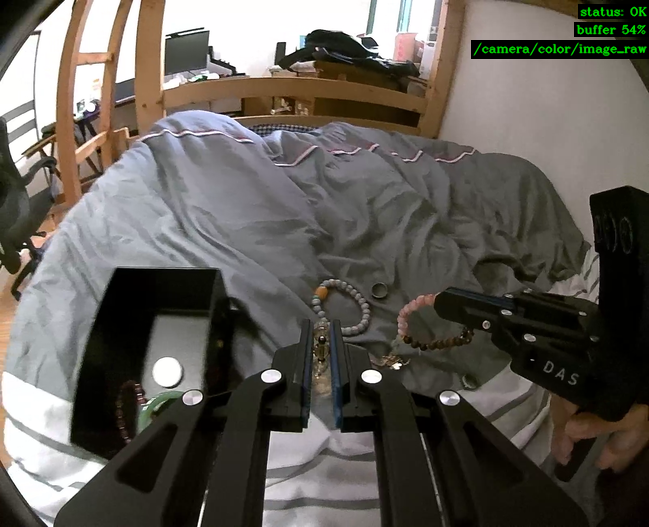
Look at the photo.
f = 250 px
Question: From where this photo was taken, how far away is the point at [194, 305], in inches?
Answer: about 9.2 in

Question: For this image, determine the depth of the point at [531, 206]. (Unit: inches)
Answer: about 17.8 in

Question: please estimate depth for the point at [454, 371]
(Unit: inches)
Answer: about 9.0 in

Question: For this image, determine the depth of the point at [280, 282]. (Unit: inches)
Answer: about 10.1 in

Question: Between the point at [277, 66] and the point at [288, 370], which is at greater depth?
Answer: the point at [277, 66]

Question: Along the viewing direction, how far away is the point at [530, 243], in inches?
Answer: about 16.4 in

